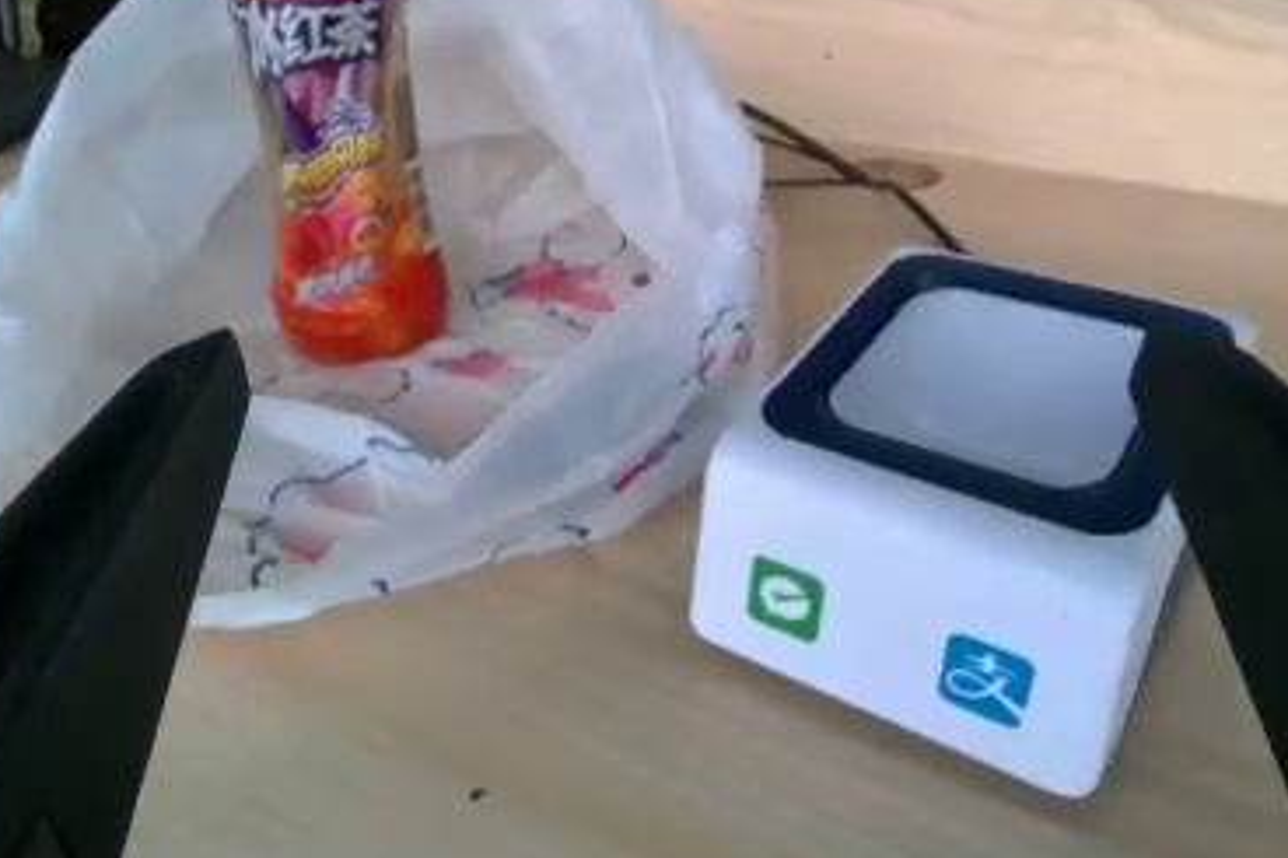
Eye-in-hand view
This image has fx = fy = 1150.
### To put a marker next to the bottle @ column 316, row 78 on the side nearest the white barcode scanner, should it go on the right or left of the bottle @ column 316, row 78 in the photo? Format: JSON
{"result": "right"}

### Which of the bottle @ column 316, row 78 or the white barcode scanner would come nearer the other if slid leftward in the camera's view? Format: JSON
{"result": "the white barcode scanner"}

### Cutting a taut straight cable from the camera to each object, which object, the bottle @ column 316, row 78 or the white barcode scanner, gets the longer cable? Format: JSON
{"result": "the bottle"}

### If both were identical tools, which would look larger to this wrist camera, the bottle @ column 316, row 78 or the white barcode scanner? Format: JSON
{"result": "the white barcode scanner"}

